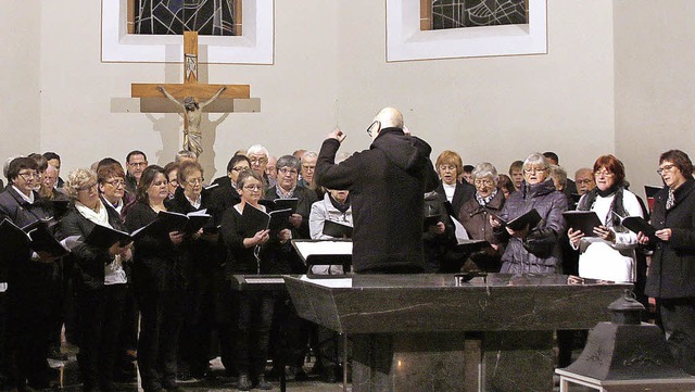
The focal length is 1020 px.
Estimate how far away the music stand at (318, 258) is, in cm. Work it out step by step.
Edges: (293, 247), (352, 247)
Actual span ~ 38.3 cm
Span in pixels = 352 - 293 = 59 px
Distance from the camera = focal length * actual span / span in pixels = 1020 * 38.3 / 59 = 662.1 cm
